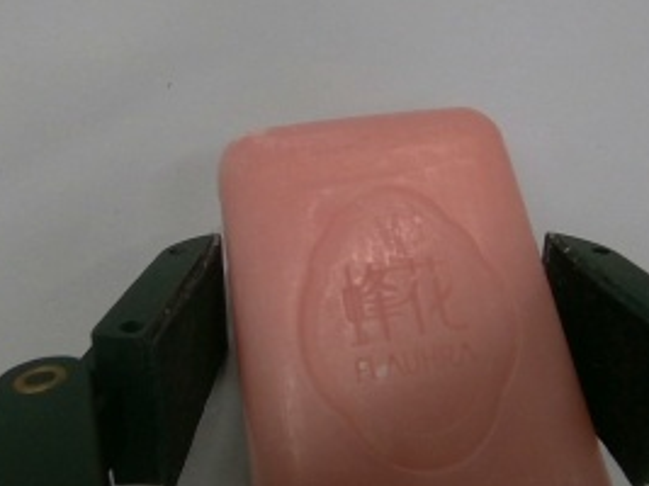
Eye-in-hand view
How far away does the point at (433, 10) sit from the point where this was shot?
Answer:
About 13.8 cm.
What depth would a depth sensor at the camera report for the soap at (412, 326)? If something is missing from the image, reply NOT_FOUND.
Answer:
Approximately 7.2 cm.
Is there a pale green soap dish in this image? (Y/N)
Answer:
N
